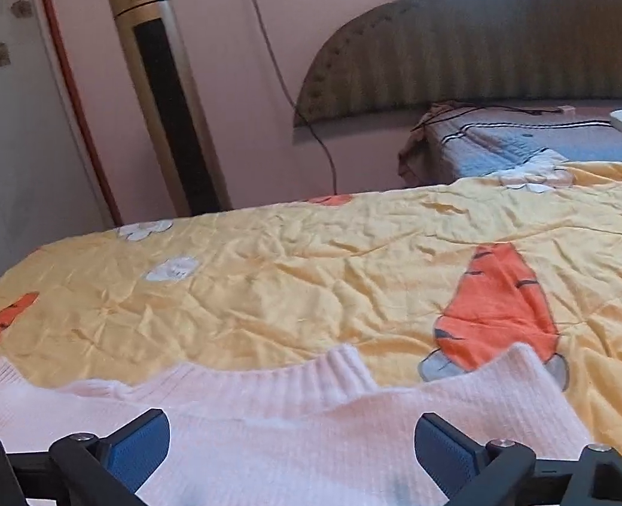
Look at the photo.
Estimate how far from the lens pixel <192, 27> is.
1.17 m.
What's the z-distance of pixel <107, 220> from the camera?
1.44 m.
Assess if pixel <293, 8> is at a larger distance from the camera than pixel <479, 124>. Return a boolean.
True
Which has more distance from the camera: pixel <531, 272> or pixel <200, 62>?
Pixel <200, 62>.
Compute the depth of pixel <512, 49> in camera coordinates.
1.06 m.
